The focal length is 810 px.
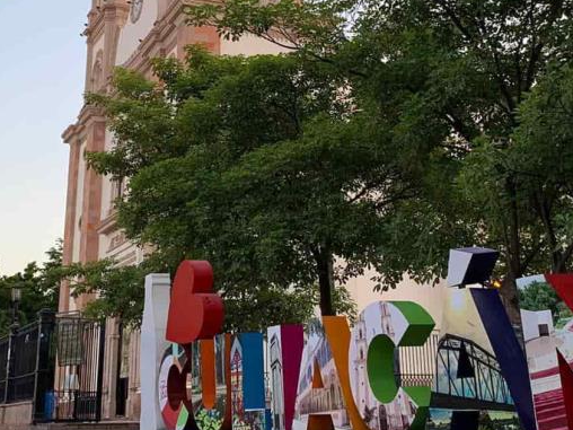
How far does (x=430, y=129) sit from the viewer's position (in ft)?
34.0

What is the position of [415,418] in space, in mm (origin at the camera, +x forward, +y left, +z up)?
(7496, -1175, -1850)

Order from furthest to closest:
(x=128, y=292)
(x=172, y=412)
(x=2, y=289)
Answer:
(x=2, y=289), (x=128, y=292), (x=172, y=412)

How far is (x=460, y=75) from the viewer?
31.7ft

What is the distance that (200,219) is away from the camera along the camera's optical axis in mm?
13461

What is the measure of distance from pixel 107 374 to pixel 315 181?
18.7 meters

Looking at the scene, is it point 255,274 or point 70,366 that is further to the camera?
point 70,366

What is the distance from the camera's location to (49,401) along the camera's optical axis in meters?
18.7

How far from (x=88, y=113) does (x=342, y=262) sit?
677 inches

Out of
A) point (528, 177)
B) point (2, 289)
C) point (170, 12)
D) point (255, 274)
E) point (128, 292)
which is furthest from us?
point (2, 289)

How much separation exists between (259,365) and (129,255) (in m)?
20.4

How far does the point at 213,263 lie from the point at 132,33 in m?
23.8

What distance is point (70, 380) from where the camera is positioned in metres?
20.3

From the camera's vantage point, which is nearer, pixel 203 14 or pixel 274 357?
pixel 274 357

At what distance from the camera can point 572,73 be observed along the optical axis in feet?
26.5

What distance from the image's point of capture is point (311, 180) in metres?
13.3

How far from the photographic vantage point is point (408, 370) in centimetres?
1367

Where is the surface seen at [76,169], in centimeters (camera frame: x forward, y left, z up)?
(3752, 979, 210)

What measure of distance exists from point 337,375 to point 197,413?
3.28m

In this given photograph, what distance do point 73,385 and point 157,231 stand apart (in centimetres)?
765

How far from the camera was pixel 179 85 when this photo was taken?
16.7 metres

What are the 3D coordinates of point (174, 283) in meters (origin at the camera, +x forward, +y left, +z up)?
(11.24, 1.56, -0.95)

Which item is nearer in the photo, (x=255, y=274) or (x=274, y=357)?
(x=274, y=357)
